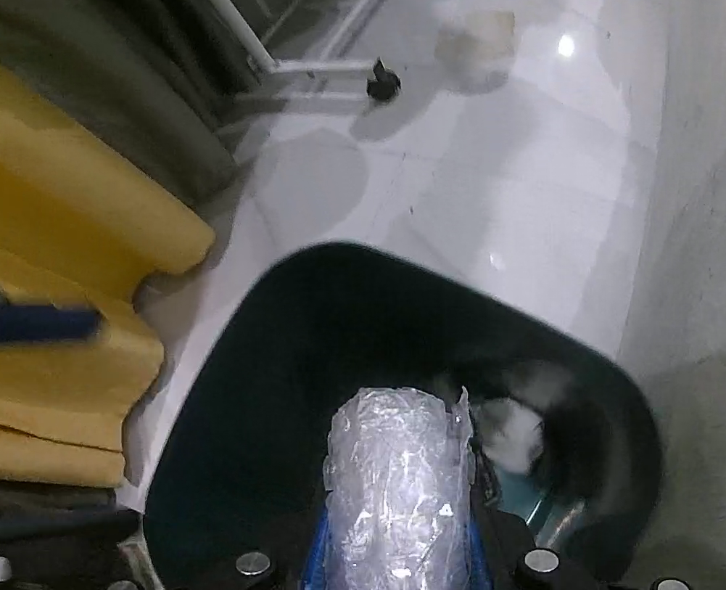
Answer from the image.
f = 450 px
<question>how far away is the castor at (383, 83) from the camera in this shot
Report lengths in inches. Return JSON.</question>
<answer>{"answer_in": 23.5}</answer>
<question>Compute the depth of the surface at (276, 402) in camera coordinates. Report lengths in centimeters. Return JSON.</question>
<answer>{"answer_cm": 27.8}</answer>
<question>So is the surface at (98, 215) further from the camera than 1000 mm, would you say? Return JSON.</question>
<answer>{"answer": false}</answer>
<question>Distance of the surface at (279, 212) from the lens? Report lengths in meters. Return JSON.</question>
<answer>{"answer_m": 0.625}</answer>
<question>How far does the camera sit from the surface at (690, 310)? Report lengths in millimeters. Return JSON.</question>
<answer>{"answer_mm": 156}</answer>
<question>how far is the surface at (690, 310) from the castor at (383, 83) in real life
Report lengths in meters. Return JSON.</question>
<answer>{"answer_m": 0.553}</answer>
